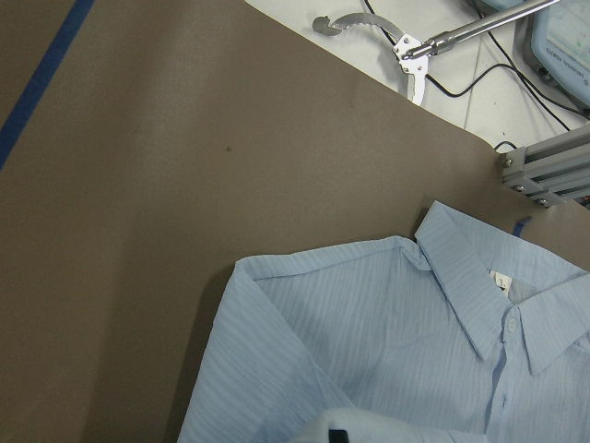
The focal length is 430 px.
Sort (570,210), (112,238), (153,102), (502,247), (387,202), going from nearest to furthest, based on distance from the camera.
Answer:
1. (112,238)
2. (153,102)
3. (387,202)
4. (502,247)
5. (570,210)

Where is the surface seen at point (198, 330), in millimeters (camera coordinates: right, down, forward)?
(-62, 68, 273)

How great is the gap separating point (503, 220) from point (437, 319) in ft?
0.410

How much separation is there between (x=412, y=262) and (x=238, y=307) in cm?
15.3

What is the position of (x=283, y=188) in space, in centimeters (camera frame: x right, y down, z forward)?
(-0.9, -2.6, 31.3)

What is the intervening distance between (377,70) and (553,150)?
8.79 inches

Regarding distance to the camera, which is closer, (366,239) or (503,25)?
(366,239)

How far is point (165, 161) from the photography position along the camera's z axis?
0.281m

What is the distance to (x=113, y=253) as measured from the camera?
0.258 meters

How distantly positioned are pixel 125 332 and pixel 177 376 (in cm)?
4.1

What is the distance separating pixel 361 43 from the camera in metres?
0.504

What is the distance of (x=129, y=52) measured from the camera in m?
0.283

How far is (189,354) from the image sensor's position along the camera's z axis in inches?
10.56

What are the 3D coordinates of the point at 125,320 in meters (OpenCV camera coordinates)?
(-0.101, 0.057, 0.255)

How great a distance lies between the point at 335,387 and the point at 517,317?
19.2 centimetres

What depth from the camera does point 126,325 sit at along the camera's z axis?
255 mm

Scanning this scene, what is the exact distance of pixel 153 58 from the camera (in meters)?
0.289

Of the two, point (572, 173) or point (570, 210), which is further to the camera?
point (570, 210)

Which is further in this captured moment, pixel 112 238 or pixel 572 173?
pixel 572 173

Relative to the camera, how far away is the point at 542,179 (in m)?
0.385

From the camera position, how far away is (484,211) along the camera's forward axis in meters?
0.393

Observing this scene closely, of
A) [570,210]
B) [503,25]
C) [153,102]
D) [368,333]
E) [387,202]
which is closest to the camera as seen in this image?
[153,102]

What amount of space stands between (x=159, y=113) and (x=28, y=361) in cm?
16.6
